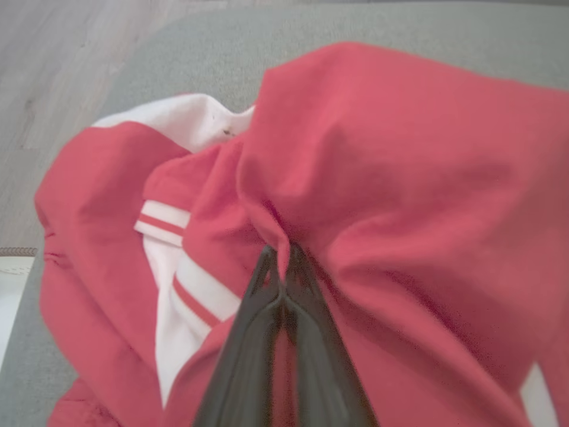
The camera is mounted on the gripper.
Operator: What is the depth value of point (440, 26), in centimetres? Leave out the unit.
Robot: 23.1
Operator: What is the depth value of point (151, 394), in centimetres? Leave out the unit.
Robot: 9.1
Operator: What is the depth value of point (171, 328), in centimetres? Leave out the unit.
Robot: 9.6
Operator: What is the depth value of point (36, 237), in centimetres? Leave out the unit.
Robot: 58.2
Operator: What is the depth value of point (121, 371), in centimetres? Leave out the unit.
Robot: 9.2
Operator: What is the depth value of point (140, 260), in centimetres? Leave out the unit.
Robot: 11.5
